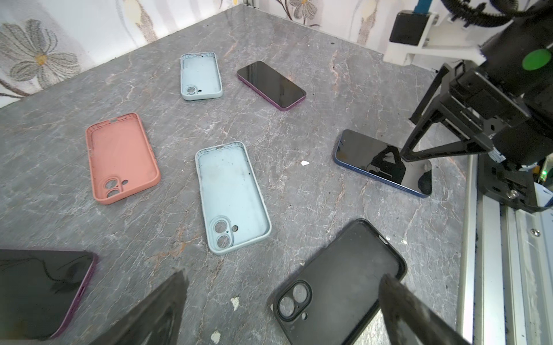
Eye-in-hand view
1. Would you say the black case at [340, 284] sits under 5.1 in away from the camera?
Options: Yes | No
No
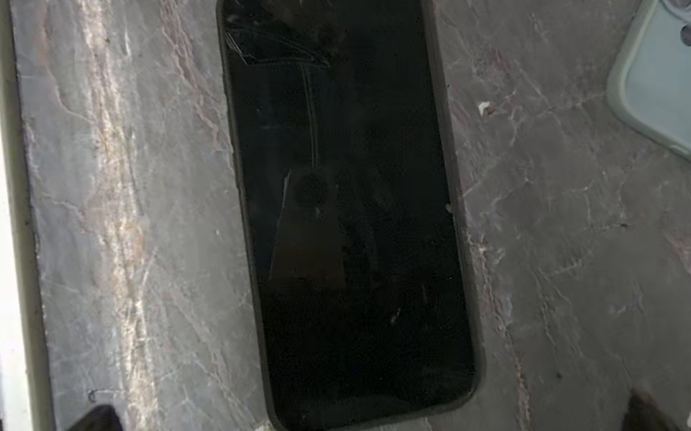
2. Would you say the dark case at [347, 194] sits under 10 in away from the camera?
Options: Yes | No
Yes
